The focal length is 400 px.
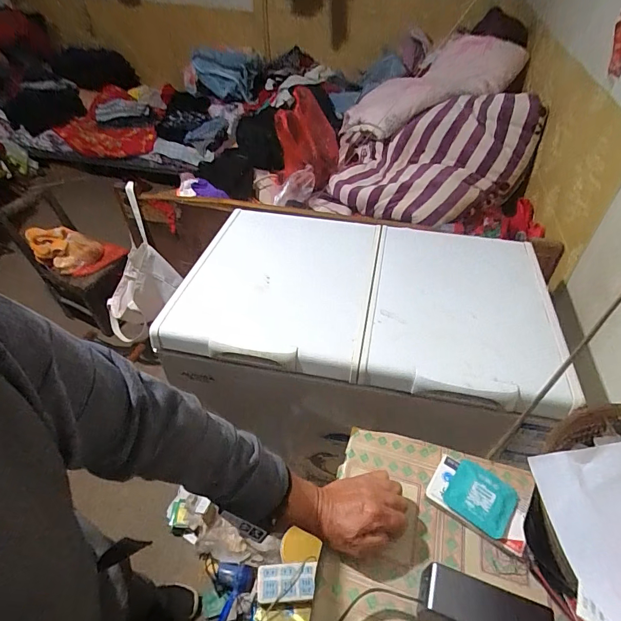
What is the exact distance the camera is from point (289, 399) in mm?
1419

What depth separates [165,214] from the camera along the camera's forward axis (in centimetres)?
140.5

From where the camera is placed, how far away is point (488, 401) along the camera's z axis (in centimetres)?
71.4

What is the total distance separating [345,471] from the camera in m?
0.572

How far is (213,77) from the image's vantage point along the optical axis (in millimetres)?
2242

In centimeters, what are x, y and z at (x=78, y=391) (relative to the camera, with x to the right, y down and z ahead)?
(-18.0, 6.3, 30.8)

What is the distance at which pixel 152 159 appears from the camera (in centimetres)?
241.4

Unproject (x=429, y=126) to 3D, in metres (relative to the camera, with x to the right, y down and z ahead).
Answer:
(0.563, -0.868, 1.869)

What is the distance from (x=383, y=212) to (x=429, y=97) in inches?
25.72

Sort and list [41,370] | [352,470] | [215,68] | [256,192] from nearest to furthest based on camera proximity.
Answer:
[41,370] < [352,470] < [256,192] < [215,68]

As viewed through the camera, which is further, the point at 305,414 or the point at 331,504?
the point at 305,414

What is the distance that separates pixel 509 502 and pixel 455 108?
5.706 feet

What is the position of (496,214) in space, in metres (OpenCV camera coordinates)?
(0.745, -0.385, 1.586)

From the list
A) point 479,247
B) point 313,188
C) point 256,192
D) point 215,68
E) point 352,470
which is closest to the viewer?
point 352,470

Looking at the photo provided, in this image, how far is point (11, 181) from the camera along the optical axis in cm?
228.2

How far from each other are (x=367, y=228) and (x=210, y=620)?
1.217 meters

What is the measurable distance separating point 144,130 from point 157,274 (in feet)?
4.301

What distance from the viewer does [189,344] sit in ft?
2.635

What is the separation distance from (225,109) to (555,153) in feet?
5.912

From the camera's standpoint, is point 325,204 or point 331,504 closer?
point 331,504

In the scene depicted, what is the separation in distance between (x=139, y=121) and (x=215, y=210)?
147.9cm

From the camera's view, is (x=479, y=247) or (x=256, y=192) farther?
(x=256, y=192)

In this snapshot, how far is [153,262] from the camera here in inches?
61.66
